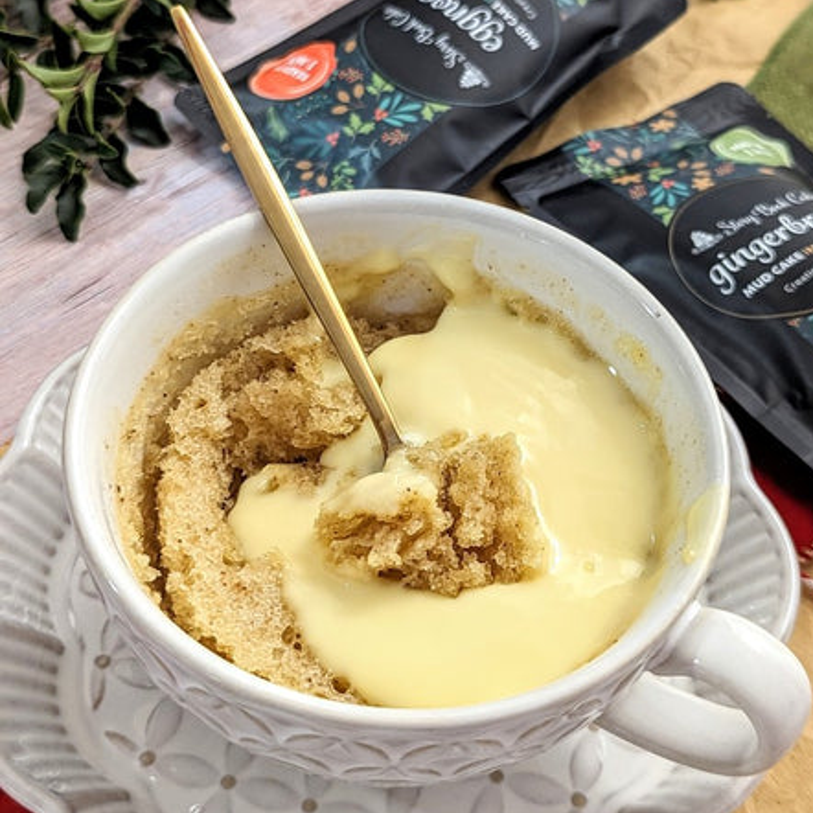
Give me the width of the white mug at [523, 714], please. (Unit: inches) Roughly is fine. 4in, roughly.
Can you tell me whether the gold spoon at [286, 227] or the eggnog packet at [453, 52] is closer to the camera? The gold spoon, by the look of it.
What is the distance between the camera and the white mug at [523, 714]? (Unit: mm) 283mm.
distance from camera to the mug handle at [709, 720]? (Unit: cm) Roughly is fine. Its depth is about 30cm.
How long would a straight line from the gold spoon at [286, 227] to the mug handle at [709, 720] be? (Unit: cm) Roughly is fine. Straight line: 12cm.
